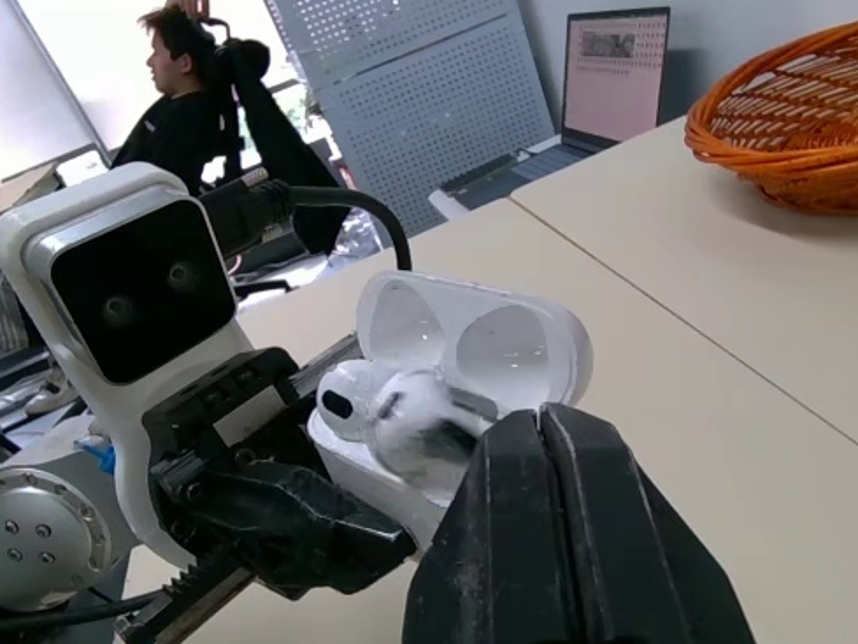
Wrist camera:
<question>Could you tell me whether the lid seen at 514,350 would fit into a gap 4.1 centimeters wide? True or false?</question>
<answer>true</answer>
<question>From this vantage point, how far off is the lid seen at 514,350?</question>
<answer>127 millimeters</answer>
